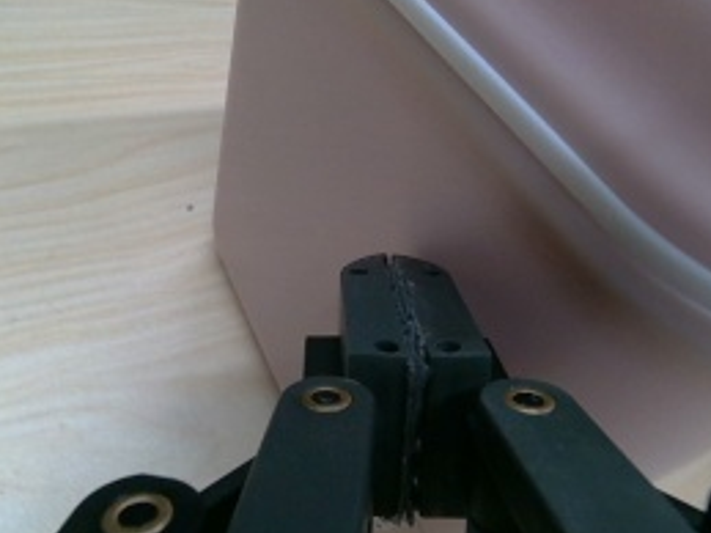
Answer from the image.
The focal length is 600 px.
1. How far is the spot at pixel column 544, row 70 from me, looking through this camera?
Roughly 0.077 m.
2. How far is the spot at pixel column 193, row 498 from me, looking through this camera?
Roughly 0.060 m.
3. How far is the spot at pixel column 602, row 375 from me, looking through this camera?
Roughly 0.082 m.
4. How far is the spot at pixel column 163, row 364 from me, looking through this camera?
Roughly 0.183 m.
